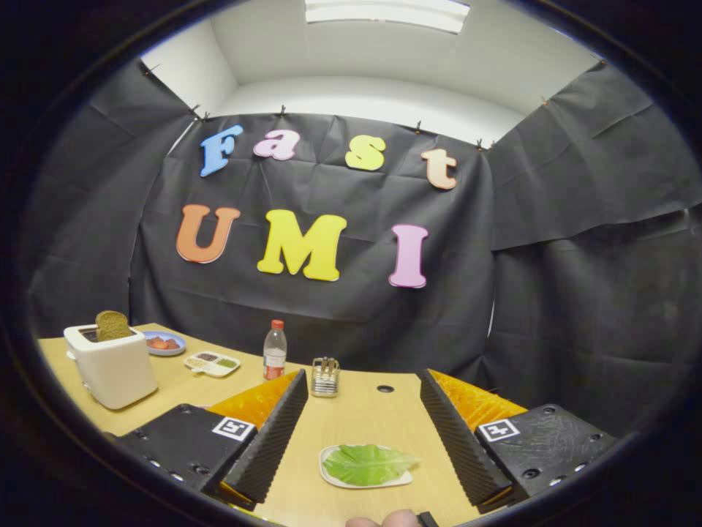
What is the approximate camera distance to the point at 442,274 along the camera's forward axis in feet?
3.27

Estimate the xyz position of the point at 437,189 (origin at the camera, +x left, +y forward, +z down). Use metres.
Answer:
(-0.415, 1.044, -0.416)

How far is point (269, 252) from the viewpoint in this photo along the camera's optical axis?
3.196ft

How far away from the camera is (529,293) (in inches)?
27.78

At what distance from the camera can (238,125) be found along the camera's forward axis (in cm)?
101.1

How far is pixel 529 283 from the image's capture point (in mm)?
716

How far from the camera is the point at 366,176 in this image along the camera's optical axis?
105.1 centimetres

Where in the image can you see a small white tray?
(336, 481)

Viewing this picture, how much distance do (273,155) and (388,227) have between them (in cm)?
71.3

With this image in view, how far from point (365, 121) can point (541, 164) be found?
37.25 inches

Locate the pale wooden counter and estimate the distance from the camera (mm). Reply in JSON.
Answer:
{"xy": [354, 417], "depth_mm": 439}

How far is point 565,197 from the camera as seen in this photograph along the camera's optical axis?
1.779 ft

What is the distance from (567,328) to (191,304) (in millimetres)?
1471

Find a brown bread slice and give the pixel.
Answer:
(112,325)

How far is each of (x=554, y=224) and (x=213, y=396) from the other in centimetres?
123.4

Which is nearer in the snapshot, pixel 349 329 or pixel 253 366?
pixel 253 366

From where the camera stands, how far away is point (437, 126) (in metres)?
1.15

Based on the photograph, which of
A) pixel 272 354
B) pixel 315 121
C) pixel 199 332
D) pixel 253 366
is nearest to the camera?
pixel 272 354

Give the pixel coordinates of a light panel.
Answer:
[386, 11]

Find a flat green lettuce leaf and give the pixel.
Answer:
(368,464)

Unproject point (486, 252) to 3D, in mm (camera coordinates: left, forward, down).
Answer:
(-633, 976, -60)

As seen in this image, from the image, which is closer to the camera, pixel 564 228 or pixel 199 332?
pixel 564 228

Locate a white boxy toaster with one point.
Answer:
(112,367)
